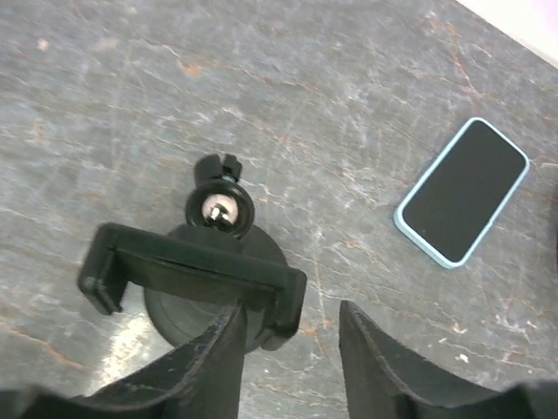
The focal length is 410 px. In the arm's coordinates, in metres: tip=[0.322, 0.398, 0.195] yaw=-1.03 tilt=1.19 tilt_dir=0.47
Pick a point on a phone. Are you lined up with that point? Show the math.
Phone: at (462, 193)
Spot straight below the gripper: (253, 351)
Error right in the image ≈ 0.185 m
Error up in the image ≈ 0.141 m
Image right, in the arm's axes = (cos(yaw), sin(yaw)) = (cos(-1.03), sin(-1.03)) = (0.515, -0.857)
Image up, in the arm's axes = (-sin(yaw), cos(yaw)) = (0.857, 0.515)
Move = error right × image right + error up × image up = 0.185 × (0.515, -0.857) + 0.141 × (0.857, 0.515) = (0.216, -0.086) m
Goal = tip + move = (0.322, 0.398) + (0.216, -0.086) = (0.538, 0.312) m
Distance to move = √(0.216² + (-0.086)²) = 0.232 m
Lined up (within 0.02 m)? 0.232 ≥ 0.02, so no
